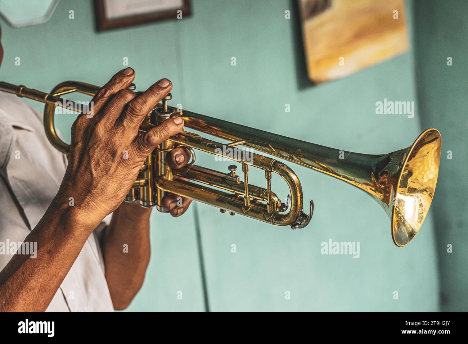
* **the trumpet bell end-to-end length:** 4.8 in
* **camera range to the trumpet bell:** 27.4 in
